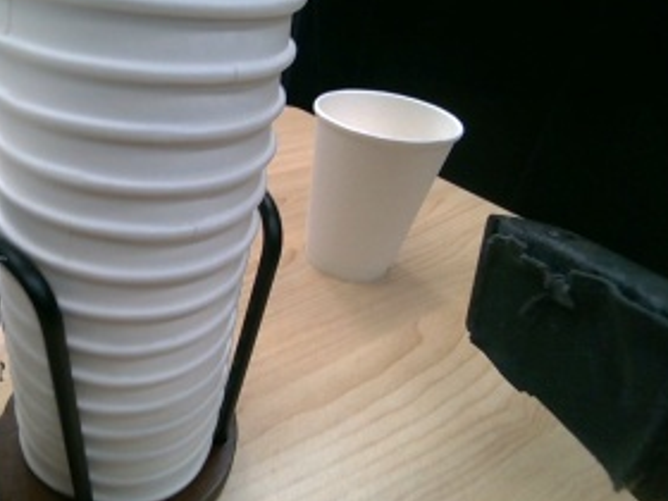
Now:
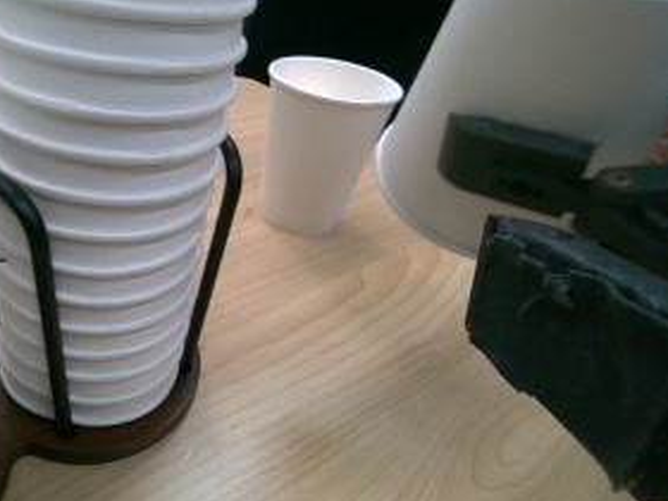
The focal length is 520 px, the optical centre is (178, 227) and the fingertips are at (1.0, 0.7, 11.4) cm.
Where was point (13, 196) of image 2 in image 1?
[23, 271]
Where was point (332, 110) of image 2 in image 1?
[385, 150]
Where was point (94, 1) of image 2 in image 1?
[106, 64]
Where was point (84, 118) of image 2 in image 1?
[98, 190]
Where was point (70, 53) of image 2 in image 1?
[81, 120]
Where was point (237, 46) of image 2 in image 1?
[274, 102]
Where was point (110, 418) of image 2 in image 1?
[135, 498]
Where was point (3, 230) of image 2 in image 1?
[12, 298]
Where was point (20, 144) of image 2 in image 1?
[31, 215]
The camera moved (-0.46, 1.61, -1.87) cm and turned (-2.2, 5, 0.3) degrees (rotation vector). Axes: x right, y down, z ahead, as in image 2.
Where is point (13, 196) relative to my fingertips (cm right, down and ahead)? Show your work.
Match in image 1: (23, 271)
Lens distortion: small
With the camera's turn undone = (23, 271) rotated by (2.2, -5, -0.3) degrees = (-27, 253)
Parallax in y = 253 − 196 = 57 px
Pixels from centre = 253 − 227 = 26 px
Depth = (focal length × move down − pixels from centre × move ahead) ÷ parallax = (520 × 1.61 − 26 × (-1.87)) ÷ 57 = (837.2 − (-48.62)) ÷ 57 = 885.82 ÷ 57 = 15.5 cm
Right of the camera = (x − centre x) × depth ÷ focal length = (13 − 178) × 15.5 ÷ 520 = -4.9 cm
Down from the camera = (y − centre y) × depth ÷ focal length = (196 − 227) × 15.5 ÷ 520 = -0.9 cm
From the fingertips = (right, down, depth) − fingertips = (-4.9, -0.9, 15.5) − (1.0, 0.7, 11.4) = (-5.9, -1.6, 4.1) cm
Between the fingers? no
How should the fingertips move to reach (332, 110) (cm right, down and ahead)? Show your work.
Match in image 1: (385, 150)
Lens distortion: small
With the camera's turn undone = (385, 150) rotated by (2.2, -5, -0.3) degrees = (335, 131)
Parallax in y = 131 − 110 = 21 px
Pixels from centre = 131 − 227 = -96 px
Depth = (focal length × move down − pixels from centre × move ahead) ÷ parallax = (520 × 1.61 − (-96) × (-1.87)) ÷ 21 = (837.2 − 179.52) ÷ 21 = 657.68 ÷ 21 = 31.3 cm
Right of the camera = (x − centre x) × depth ÷ focal length = (332 − 178) × 31.3 ÷ 520 = 9.3 cm
Down from the camera = (y − centre y) × depth ÷ focal length = (110 − 227) × 31.3 ÷ 520 = -7.0 cm
From the fingertips = (right, down, depth) − fingertips = (9.3, -7.0, 31.3) − (1.0, 0.7, 11.4) = (8.3, -7.7, 19.9) cm
Between the fingers? no
